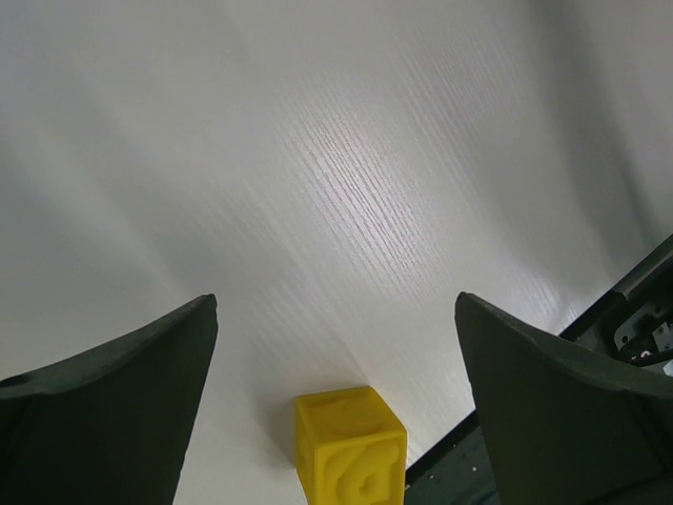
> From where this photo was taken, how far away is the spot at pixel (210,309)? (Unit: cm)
15 centimetres.
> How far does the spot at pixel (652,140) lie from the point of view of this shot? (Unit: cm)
32 centimetres.
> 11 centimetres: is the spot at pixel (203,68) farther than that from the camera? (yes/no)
Yes.
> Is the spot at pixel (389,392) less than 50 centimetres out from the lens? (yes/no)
Yes.
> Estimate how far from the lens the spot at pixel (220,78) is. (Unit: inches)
9 inches.
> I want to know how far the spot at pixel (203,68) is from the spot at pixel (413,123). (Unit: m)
0.13 metres.
